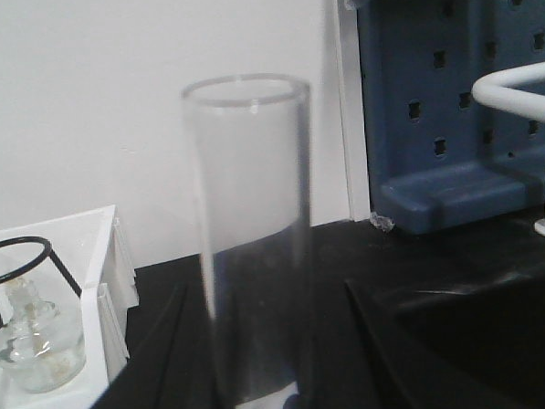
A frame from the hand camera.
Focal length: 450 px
Q1. Which object has the greater depth, the spot at pixel x=256, y=214 or the spot at pixel x=380, y=282?
A1. The spot at pixel x=380, y=282.

Q2. Which of the spot at pixel x=418, y=128 and the spot at pixel x=145, y=20 is the camera farther from?
A2. The spot at pixel x=418, y=128.

Q3. Which is closer to the camera if you compare the spot at pixel x=294, y=129 and the spot at pixel x=492, y=29?
A3. The spot at pixel x=294, y=129.

Q4. the camera and the spot at pixel x=441, y=110 more than 1m apart?
A4. No.

Q5. Tell me how far it is between the spot at pixel x=441, y=110 and the spot at pixel x=492, y=29. Give it in m.
A5. 0.111m.

